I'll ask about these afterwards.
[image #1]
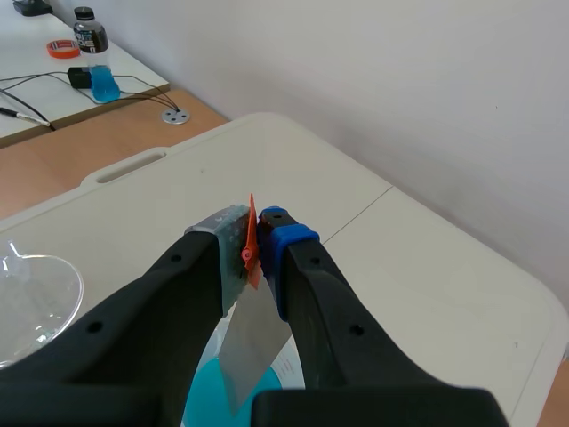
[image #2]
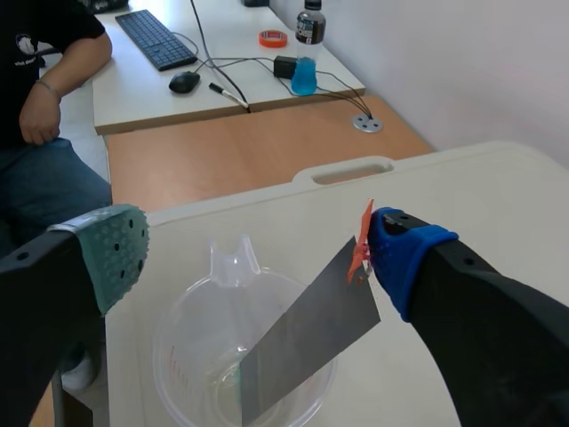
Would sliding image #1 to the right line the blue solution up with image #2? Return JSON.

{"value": "yes"}

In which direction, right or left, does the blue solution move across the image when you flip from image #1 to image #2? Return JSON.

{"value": "right"}

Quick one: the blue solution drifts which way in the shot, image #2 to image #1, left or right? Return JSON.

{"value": "left"}

